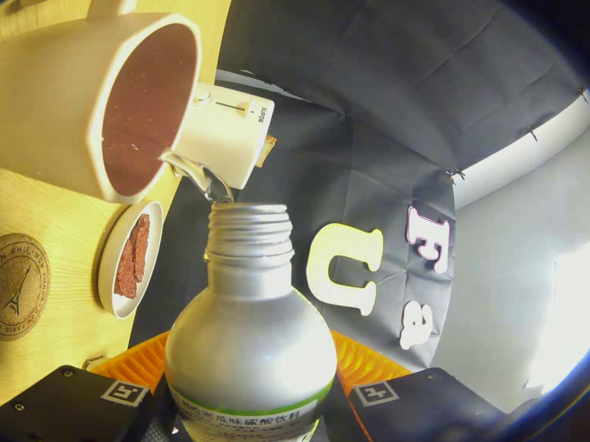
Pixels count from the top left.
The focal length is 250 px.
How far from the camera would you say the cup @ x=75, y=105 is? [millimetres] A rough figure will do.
33 millimeters
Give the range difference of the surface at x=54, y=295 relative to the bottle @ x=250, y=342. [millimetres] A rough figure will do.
64 millimeters
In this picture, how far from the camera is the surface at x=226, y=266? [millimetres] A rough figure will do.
78 millimeters
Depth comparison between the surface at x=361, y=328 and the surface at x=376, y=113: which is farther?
The surface at x=376, y=113
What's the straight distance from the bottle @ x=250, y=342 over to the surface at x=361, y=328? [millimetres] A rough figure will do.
849 millimeters
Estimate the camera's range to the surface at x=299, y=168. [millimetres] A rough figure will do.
839 millimeters
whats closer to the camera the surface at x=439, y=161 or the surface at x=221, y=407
The surface at x=221, y=407
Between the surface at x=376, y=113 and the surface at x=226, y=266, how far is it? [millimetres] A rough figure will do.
1149 millimeters
